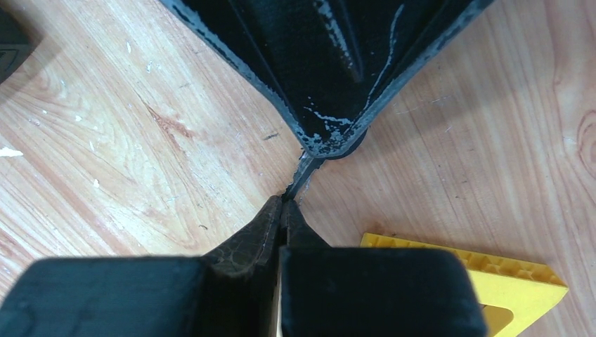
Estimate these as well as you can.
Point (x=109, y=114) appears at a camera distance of 13.9 centimetres.
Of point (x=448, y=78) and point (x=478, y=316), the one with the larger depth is point (x=448, y=78).
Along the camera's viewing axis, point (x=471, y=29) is 11.1 centimetres out.
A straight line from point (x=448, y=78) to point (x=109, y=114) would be 14.9 centimetres long.
